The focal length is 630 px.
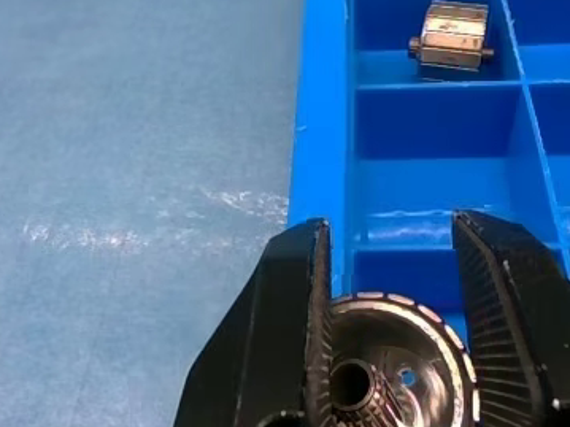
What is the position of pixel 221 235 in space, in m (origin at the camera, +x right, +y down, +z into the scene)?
(-0.020, 0.007, 0.201)

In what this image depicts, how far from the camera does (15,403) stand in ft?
0.587

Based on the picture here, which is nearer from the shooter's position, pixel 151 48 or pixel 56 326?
pixel 56 326

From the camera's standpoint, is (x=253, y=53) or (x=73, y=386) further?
(x=253, y=53)

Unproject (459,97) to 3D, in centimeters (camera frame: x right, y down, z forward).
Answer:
(5.3, -3.5, 18.6)

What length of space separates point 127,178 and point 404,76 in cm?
10.5

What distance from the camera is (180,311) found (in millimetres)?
189

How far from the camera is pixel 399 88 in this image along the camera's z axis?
7.37 inches

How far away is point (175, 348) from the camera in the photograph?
0.598ft

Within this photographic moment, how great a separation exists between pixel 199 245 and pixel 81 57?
0.348 ft

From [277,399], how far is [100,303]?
13.9cm

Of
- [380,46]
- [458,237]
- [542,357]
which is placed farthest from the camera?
[380,46]

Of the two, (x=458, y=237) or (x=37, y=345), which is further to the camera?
(x=37, y=345)

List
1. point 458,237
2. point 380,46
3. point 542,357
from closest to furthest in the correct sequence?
1. point 542,357
2. point 458,237
3. point 380,46

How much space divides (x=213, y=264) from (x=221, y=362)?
0.125 metres

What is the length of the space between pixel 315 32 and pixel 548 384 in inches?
5.07

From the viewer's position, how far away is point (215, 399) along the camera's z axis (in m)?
0.068

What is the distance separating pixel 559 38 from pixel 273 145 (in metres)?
0.117

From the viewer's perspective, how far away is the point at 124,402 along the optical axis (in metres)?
0.176

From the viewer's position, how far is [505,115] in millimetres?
189

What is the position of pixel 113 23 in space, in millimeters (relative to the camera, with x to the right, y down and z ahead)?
(-73, -81, 266)

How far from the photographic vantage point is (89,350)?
185 millimetres

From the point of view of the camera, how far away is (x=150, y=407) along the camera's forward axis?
6.85 inches
